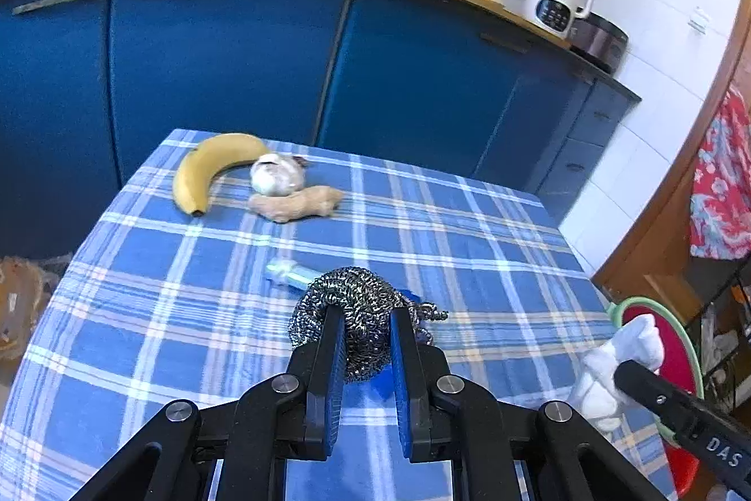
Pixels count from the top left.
[request] Am I right that the garlic bulb is wider than 10 centimetres? (yes/no)
[reply] No.
[request] how far apart the banana @ <217, 154> and the blue cloth @ <163, 307>
(in centimeters)
[reply] 17.8
[request] distance camera the garlic bulb
(in centimeters)
[reply] 33.1
